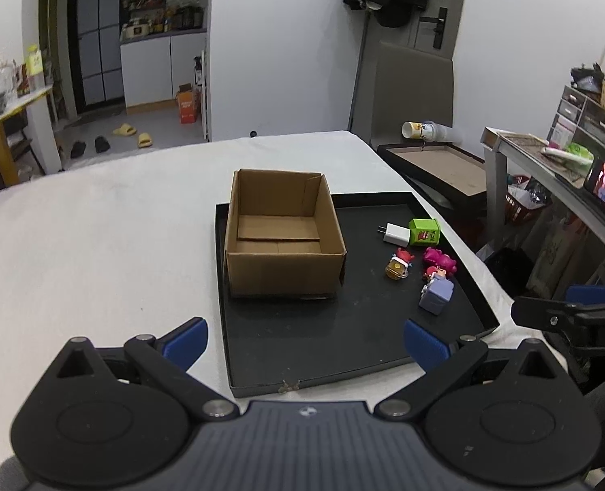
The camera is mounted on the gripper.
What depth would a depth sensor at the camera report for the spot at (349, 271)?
It's 19.5 in away.

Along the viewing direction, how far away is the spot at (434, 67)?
Its depth is about 37.7 in.

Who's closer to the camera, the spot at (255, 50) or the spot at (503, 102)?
Looks like the spot at (503, 102).

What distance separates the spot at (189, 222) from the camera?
It's roughly 21.8 in from the lens.

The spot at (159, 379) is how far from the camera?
Somewhere near 2.6 in.

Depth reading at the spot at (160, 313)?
Looks like 15.5 in.

